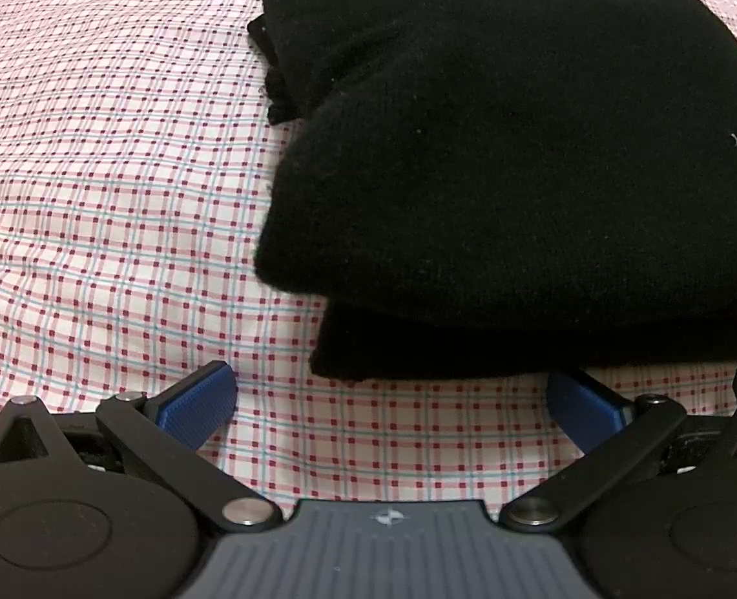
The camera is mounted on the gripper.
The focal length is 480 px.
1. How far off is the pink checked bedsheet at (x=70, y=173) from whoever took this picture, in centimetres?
approx. 15.4 cm
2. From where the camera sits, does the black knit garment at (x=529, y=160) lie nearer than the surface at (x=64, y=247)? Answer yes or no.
yes
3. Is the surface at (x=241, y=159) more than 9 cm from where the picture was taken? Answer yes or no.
yes
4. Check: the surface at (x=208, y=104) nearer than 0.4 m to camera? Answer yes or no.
yes
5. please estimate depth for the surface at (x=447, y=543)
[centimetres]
approx. 5.7 cm
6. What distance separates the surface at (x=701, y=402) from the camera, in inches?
approx. 5.5 in
